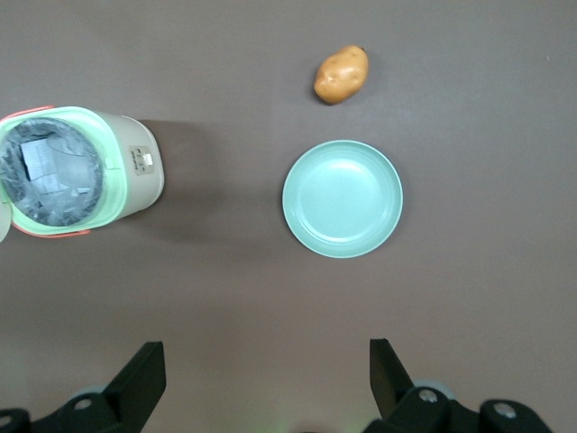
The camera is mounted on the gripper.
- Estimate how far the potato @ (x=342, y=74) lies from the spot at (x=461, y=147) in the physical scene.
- About 234 mm.
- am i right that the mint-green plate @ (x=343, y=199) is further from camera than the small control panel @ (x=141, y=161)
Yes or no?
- yes
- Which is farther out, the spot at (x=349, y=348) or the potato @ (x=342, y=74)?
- My answer is the spot at (x=349, y=348).
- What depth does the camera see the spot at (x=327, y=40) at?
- 553 mm.
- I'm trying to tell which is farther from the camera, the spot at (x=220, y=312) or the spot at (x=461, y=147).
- That's the spot at (x=220, y=312).
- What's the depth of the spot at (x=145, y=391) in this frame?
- The camera is 121 mm from the spot at (x=145, y=391).
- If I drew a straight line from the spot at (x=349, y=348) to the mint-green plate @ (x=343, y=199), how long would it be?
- Roughly 286 mm in a straight line.
